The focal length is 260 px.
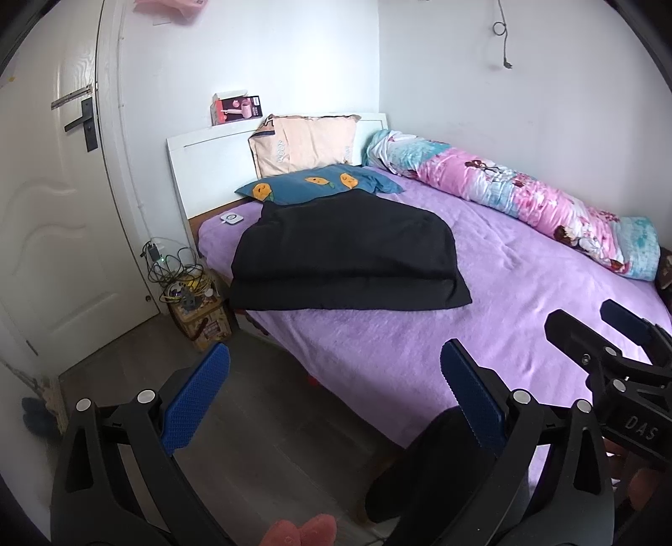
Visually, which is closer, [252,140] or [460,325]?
[460,325]

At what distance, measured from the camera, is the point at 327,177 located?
108.4cm

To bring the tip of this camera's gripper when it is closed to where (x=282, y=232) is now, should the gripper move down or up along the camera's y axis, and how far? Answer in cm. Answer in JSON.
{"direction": "up", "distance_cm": 13.8}

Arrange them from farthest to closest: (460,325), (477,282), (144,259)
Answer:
(144,259)
(477,282)
(460,325)

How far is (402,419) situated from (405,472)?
160mm

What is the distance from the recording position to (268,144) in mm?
1030

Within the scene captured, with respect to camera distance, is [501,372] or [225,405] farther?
[225,405]

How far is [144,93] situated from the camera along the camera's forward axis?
634 mm

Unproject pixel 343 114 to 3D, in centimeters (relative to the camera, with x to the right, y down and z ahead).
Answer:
(6.3, -88.5, 123.9)

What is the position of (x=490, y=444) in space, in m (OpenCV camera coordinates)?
(0.053, 0.056, 0.062)

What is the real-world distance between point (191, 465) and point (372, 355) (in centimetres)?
71.8

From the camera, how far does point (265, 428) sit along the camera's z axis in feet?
2.449

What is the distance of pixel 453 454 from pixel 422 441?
7.1 cm

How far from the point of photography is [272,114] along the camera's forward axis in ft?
3.477

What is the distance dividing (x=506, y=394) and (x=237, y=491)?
2.821ft

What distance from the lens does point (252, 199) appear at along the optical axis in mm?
1061

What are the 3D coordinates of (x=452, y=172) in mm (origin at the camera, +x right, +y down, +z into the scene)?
(622, -537, 1172)

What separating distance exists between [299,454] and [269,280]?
56.0 centimetres

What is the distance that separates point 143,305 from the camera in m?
1.037

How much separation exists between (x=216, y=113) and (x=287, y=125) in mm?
333

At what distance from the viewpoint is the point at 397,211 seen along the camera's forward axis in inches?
26.30

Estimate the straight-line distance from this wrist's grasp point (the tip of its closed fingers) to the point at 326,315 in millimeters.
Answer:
464

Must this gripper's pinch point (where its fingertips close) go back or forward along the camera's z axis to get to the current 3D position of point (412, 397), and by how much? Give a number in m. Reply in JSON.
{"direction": "forward", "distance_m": 0.311}

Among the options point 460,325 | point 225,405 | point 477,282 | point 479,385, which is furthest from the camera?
point 225,405

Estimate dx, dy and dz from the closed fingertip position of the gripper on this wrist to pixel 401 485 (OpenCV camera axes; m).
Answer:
(0.102, 0.272, 0.153)

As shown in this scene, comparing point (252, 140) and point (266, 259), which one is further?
point (252, 140)

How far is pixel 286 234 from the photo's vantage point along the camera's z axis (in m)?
0.605
